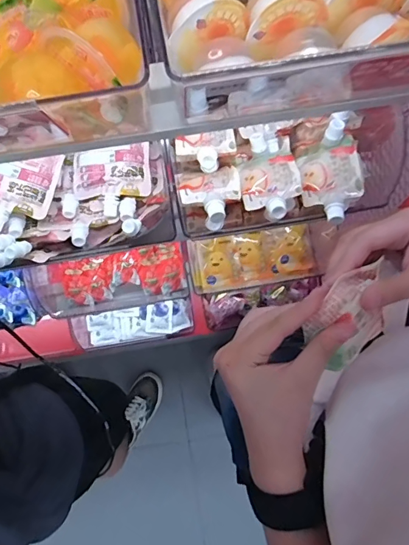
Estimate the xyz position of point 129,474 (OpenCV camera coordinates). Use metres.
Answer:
(-0.295, 0.791, 1.657)

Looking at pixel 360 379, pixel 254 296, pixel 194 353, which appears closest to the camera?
pixel 360 379

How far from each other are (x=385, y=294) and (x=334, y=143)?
27.1 centimetres

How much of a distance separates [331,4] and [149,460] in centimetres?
166.9

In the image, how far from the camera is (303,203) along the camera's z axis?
1.634 ft

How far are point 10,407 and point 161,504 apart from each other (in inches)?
52.86

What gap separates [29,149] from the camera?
334 mm

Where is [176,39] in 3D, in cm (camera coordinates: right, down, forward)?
(-1.9, -15.6, 28.4)

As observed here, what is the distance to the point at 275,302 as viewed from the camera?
931 millimetres

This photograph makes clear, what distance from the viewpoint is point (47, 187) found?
1.616 feet

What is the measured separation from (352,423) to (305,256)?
55.0cm

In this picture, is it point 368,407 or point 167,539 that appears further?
point 167,539

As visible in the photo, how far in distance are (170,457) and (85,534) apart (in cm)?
41.4

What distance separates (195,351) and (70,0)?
1.314 m

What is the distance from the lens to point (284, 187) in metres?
0.480

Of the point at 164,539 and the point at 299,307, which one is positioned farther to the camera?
the point at 164,539

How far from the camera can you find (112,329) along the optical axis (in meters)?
0.947

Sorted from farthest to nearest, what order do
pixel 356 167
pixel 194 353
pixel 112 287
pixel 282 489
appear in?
pixel 194 353 → pixel 112 287 → pixel 356 167 → pixel 282 489

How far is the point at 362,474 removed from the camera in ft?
0.897

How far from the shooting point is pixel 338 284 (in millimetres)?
303

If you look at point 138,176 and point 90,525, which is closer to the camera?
point 138,176

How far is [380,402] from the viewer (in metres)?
0.310

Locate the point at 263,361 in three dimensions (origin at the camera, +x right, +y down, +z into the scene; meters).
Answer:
(0.040, 0.060, 0.284)
